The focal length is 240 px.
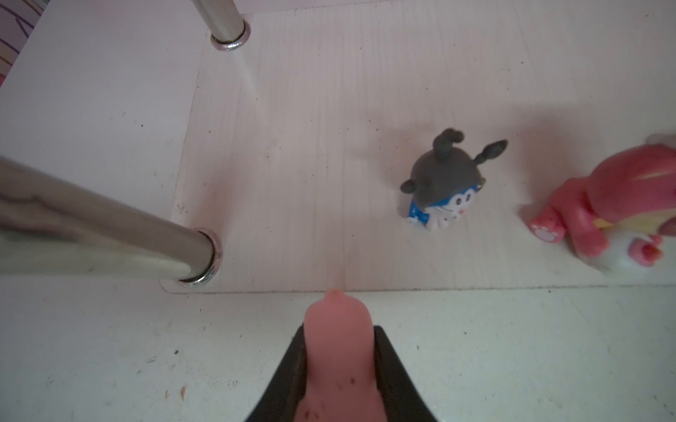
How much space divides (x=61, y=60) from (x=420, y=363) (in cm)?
48.8

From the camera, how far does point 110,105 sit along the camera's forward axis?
25.7cm

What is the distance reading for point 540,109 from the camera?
148 mm

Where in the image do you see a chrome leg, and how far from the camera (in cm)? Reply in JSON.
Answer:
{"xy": [110, 234], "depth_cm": 7.9}

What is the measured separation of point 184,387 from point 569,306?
11.40 inches

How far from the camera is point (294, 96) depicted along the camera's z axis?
0.531ft

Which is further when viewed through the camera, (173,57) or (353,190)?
(173,57)

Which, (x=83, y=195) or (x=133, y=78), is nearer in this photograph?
(x=83, y=195)

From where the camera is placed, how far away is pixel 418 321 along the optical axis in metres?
0.177

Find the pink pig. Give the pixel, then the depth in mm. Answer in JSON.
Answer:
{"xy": [338, 317], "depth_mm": 88}

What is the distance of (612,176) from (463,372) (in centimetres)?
14.3

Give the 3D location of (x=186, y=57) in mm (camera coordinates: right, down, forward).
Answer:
(-174, -159, 270)

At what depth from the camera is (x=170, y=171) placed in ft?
0.748

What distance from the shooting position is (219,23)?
0.164 meters

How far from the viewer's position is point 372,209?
0.445 ft

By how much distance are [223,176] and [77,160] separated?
0.704 ft

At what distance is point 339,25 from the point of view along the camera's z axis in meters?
0.178

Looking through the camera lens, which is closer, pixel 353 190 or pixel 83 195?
pixel 83 195

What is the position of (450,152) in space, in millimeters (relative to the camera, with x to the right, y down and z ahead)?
(45, -20, 95)
